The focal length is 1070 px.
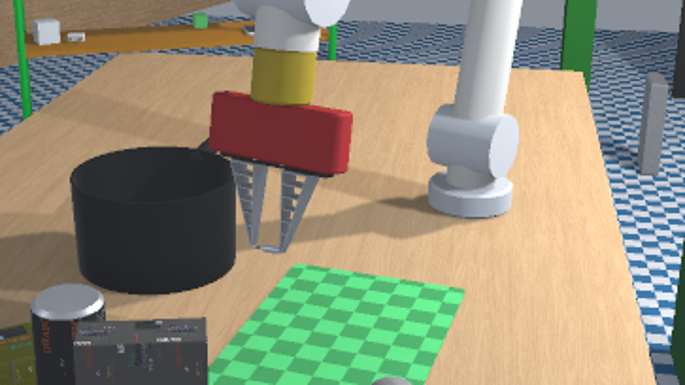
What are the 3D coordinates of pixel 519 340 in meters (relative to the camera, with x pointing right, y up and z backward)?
(0.184, -0.155, -1.154)

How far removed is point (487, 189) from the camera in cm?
146.8

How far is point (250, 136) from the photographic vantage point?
110.6 cm

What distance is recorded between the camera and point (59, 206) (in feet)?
4.83

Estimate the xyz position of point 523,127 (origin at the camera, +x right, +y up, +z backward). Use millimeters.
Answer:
(305, 111, -1845)

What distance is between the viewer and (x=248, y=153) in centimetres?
111.0

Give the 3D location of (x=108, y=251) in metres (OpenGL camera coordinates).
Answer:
(-0.269, -0.069, -1.216)

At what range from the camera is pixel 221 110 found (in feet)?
3.68

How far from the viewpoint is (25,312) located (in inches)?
46.49

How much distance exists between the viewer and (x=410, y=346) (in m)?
1.13

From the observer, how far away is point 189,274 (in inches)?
48.60

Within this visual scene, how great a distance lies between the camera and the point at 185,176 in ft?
4.52
